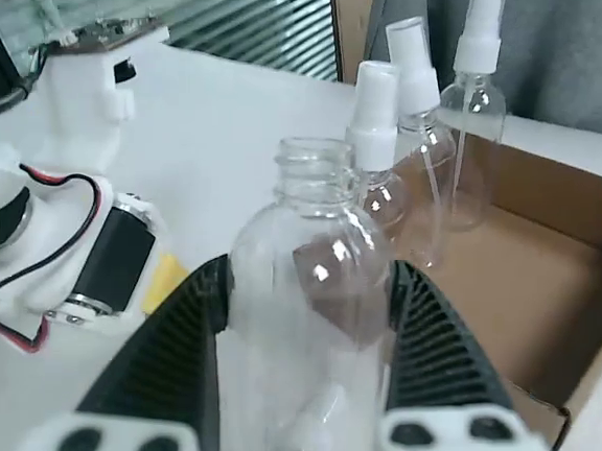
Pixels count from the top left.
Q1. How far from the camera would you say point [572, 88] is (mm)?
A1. The camera is 383 mm from point [572, 88].

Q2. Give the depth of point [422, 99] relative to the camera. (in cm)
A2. The depth is 23.0 cm.

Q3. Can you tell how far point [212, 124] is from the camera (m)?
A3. Roughly 0.548 m from the viewpoint.

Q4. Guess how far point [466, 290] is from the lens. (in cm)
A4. Its depth is about 30.3 cm.

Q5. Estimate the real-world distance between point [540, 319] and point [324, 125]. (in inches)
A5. They're about 12.4 in apart.

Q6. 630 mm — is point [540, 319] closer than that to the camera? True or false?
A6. true

